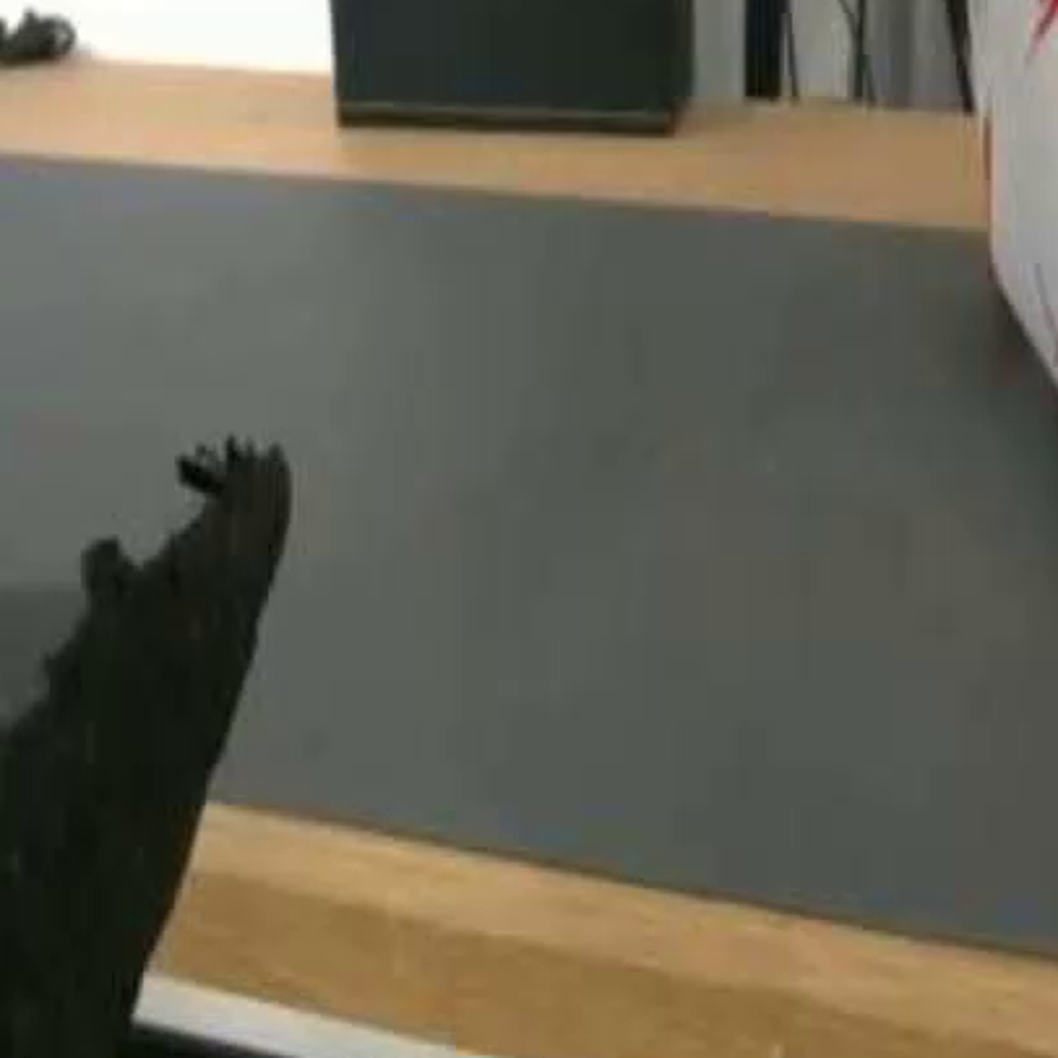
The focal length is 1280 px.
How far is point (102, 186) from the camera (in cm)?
62.8
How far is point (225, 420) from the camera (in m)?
0.403
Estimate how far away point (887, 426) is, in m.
0.406
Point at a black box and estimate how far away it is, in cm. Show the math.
Location: (486, 6)
Edge pixels: (332, 14), (689, 14)
Size in the image = 689 - 332 = 357 px
True size ≈ 20.5 cm
Distance from the camera = focal length × true size / size in the image = 1280 × 20.5 / 357 = 73.5 cm
